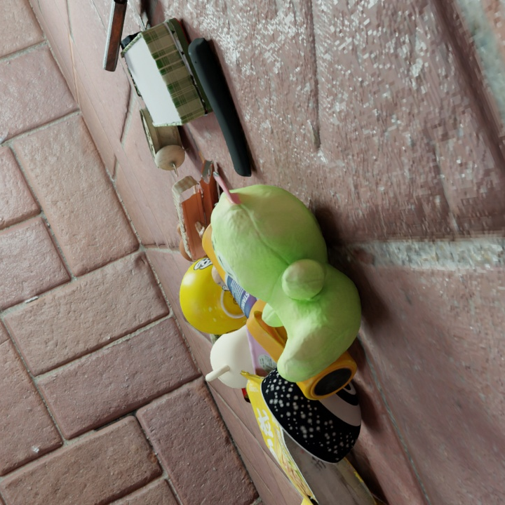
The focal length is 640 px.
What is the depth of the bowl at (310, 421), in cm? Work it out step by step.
Edge pixels: (264, 402), (359, 403)
Actual span across the view ≈ 10.5 cm
Span in pixels = √((359 - 264)² + (403 - 402)²) = 95 px
Distance from the camera = focal length × actual span / span in pixels = 640 × 10.5 / 95 = 70.7 cm
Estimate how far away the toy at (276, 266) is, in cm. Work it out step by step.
Edge pixels: (217, 176), (323, 371)
Actual span across the view ≈ 19.9 cm
Span in pixels = √((323 - 217)² + (371 - 176)²) = 222 px
Distance from the camera = focal length × actual span / span in pixels = 640 × 19.9 / 222 = 57.4 cm
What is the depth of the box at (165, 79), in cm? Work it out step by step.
Edge pixels: (146, 28), (186, 123)
Actual span across the view ≈ 12.9 cm
Span in pixels = √((186 - 146)² + (123 - 28)²) = 103 px
Distance from the camera = focal length × actual span / span in pixels = 640 × 12.9 / 103 = 80.2 cm
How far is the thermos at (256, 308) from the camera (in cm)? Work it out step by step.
Edge pixels: (201, 238), (354, 377)
Actual span across the view ≈ 22.4 cm
Span in pixels = √((354 - 201)² + (377 - 238)²) = 207 px
Distance from the camera = focal length × actual span / span in pixels = 640 × 22.4 / 207 = 69.3 cm
